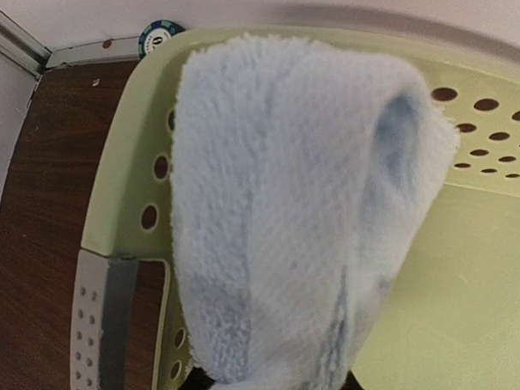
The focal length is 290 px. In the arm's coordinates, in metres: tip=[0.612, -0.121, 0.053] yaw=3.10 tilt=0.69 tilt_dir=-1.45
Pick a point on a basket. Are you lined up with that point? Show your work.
Basket: pixel (454, 329)
Spot straight below the gripper: (271, 342)
Offset right in the picture ~ 0.086 m
Offset up in the picture ~ -0.008 m (as if seen from straight overhead; perspective puts the point's pixel above the landing spot)
Picture right, in the arm's axes = (cos(yaw), sin(yaw)) = (cos(3.10), sin(3.10)) = (-0.999, 0.042)
Picture up, in the arm's axes = (-sin(yaw), cos(yaw)) = (-0.042, -0.999)
Move = offset right * picture right + offset up * picture up = 0.086 * (-0.999, 0.042) + (-0.008) * (-0.042, -0.999) = (-0.086, 0.012) m
New position = tip + move = (0.612, -0.121) + (-0.086, 0.012) = (0.526, -0.109) m
Distance to move = sqrt((-0.086)**2 + 0.012**2) = 0.087 m
Lined up (within 0.02 m)? 0.087 >= 0.02, so no
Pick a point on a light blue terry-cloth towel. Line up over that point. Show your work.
Light blue terry-cloth towel: pixel (315, 147)
Spot straight below the gripper: (271, 342)
Offset right in the picture ~ 0.015 m
Offset up in the picture ~ 0.052 m
Picture right, in the arm's axes = (cos(yaw), sin(yaw)) = (cos(3.10), sin(3.10)) = (-0.999, 0.042)
Picture up, in the arm's axes = (-sin(yaw), cos(yaw)) = (-0.042, -0.999)
Move = offset right * picture right + offset up * picture up = 0.015 * (-0.999, 0.042) + 0.052 * (-0.042, -0.999) = (-0.017, -0.051) m
New position = tip + move = (0.612, -0.121) + (-0.017, -0.051) = (0.595, -0.172) m
Distance to move = sqrt((-0.017)**2 + (-0.051)**2) = 0.054 m
Already lined up (within 0.02 m)? 0.054 >= 0.02, so no
